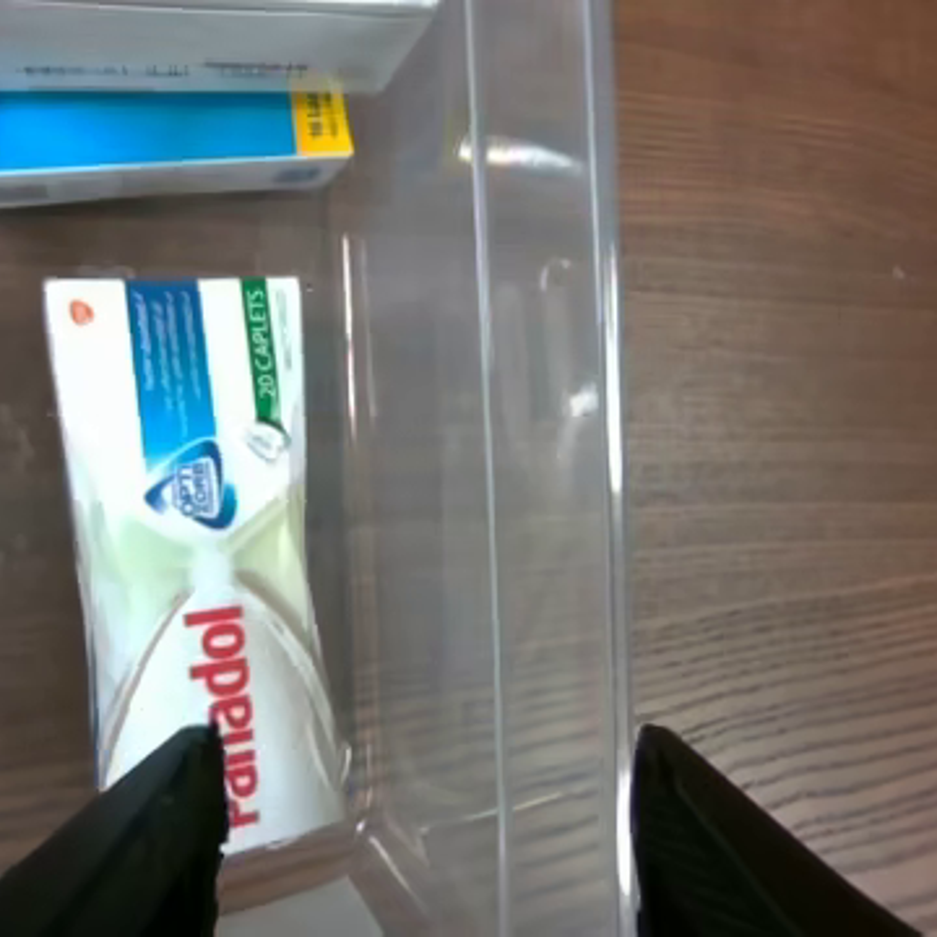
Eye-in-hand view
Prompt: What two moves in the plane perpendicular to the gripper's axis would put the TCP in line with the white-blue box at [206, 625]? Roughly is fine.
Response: 5 cm left; 3 cm down

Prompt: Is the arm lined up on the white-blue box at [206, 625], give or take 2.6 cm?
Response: Nope

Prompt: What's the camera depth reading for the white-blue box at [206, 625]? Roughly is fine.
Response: Roughly 17 cm

